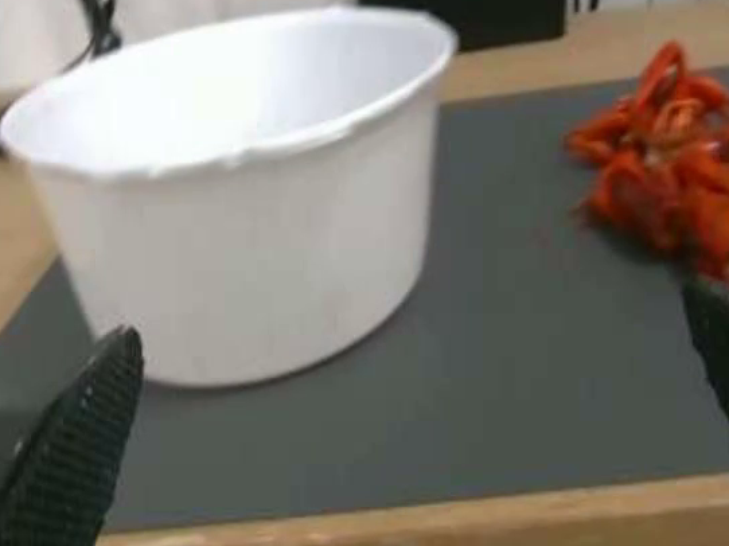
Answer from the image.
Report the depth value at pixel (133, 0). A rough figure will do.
Pixel (133, 0) sits about 82cm away.
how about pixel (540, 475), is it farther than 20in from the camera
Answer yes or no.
No.
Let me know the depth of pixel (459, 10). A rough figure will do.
I'd estimate 74cm.
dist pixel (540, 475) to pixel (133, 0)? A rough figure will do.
About 75cm.
